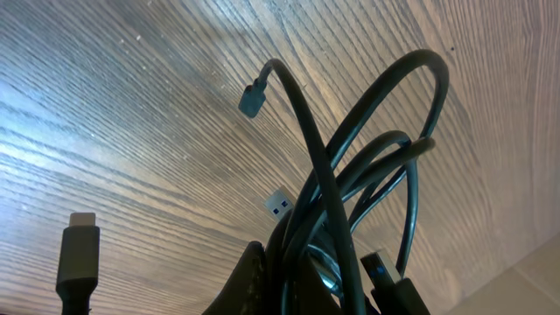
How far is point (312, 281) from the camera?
6.7cm

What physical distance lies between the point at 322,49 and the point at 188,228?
0.698ft

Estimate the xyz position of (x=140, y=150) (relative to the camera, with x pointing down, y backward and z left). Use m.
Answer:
(-0.005, -0.227, 0.113)

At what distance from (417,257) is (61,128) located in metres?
0.539

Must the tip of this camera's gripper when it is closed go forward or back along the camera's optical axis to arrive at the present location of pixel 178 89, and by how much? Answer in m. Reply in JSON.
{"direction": "forward", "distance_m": 0.116}

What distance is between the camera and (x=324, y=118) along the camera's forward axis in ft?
0.888

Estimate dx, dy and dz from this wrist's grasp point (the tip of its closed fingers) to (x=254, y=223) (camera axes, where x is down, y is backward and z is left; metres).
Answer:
(0.039, -0.220, 0.029)

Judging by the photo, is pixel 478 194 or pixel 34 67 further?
pixel 478 194

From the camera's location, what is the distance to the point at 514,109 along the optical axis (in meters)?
0.364

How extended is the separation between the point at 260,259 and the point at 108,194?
210 mm

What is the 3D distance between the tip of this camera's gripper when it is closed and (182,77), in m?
0.162

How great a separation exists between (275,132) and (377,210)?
0.204 meters

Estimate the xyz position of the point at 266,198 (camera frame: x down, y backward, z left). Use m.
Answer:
(0.043, -0.301, 0.015)

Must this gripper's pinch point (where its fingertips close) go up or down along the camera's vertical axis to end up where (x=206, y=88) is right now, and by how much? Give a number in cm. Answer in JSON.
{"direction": "up", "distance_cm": 8.7}

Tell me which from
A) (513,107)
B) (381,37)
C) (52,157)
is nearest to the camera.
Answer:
(52,157)

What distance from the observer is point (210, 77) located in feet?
0.703

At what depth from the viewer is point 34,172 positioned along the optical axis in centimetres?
20.9

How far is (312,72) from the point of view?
0.789ft

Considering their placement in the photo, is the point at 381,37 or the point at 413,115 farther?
the point at 413,115

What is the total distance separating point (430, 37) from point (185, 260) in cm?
33.4

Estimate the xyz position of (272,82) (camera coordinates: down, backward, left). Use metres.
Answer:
(-0.062, -0.233, 0.007)

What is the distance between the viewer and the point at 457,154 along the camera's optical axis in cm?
37.4

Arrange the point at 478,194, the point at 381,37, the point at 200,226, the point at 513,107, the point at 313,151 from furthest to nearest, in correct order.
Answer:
the point at 478,194, the point at 513,107, the point at 200,226, the point at 381,37, the point at 313,151

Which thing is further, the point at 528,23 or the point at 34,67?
the point at 528,23

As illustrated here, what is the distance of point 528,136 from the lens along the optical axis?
41.0cm

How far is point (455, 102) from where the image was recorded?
1.050ft

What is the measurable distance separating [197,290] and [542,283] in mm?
799
